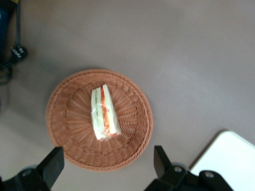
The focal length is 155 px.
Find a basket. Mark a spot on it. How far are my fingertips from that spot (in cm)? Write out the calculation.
Where the fingertips would meet: at (117, 147), depth ≈ 16.3 cm
Basket: at (131, 139), depth ≈ 47.3 cm
Ahead = object depth − fingertip depth = 47.3 − 16.3 = 31.0 cm
Right of the fingertips ≈ 2.2 cm
Down from the fingertips ≈ 7.6 cm
Distance = √(ahead² + right² + down²) = √(31.0² + 2.2² + 7.6²) = 32.0 cm
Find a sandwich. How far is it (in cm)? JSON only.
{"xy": [104, 113], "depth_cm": 37.7}
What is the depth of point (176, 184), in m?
0.09
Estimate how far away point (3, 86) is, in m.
0.46
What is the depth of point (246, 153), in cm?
48.5
